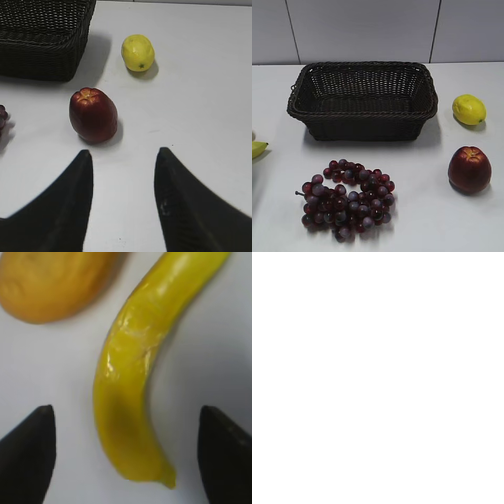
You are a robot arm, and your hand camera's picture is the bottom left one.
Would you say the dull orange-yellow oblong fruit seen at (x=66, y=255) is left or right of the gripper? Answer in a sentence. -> Aligning the TCP with the dull orange-yellow oblong fruit seen at (x=66, y=255) requires a shift to the left.
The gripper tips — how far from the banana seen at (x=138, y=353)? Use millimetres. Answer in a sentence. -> The distance separating the banana seen at (x=138, y=353) from the fingertips is 66 mm.
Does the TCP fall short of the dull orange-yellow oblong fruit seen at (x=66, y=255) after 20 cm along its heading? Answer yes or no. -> no
